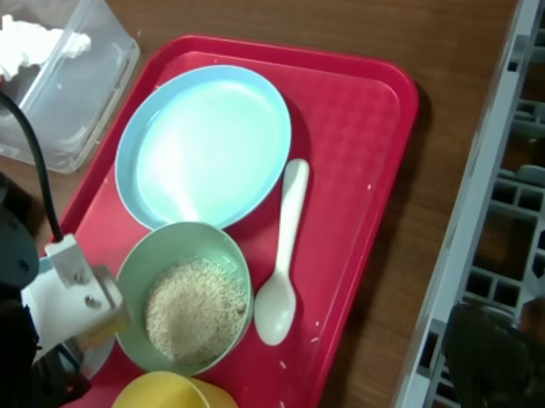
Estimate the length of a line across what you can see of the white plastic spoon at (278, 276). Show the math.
True size ≈ 15.6 cm
Opposite edges: (271, 345), (291, 160)
Size in the image = √((291 - 271)² + (345 - 160)²) = 186 px
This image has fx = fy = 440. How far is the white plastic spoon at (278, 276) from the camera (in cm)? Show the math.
Depth = focal length × true size / size in the image = 440 × 15.6 / 186 = 36.9 cm
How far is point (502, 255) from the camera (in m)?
0.32
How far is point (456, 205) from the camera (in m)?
0.30
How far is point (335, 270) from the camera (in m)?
0.35
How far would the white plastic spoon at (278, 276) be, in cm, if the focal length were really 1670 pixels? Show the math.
Depth = focal length × true size / size in the image = 1670 × 15.6 / 186 = 140.1 cm
